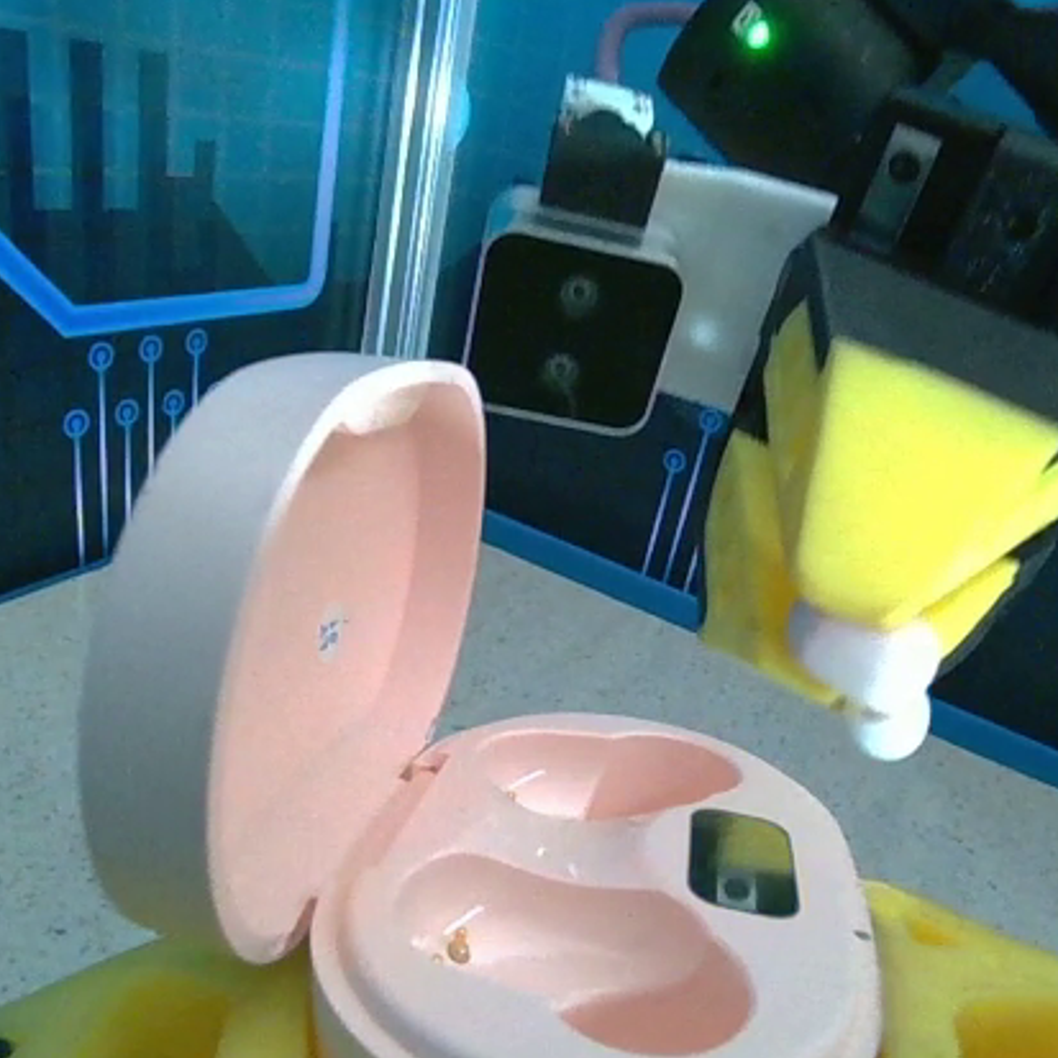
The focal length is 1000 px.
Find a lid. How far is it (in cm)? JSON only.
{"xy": [308, 608], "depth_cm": 7.6}
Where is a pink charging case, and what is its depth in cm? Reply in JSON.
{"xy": [546, 1010], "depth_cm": 5.9}
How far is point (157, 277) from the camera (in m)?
0.61
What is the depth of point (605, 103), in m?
0.20
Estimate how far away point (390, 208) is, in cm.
75.3
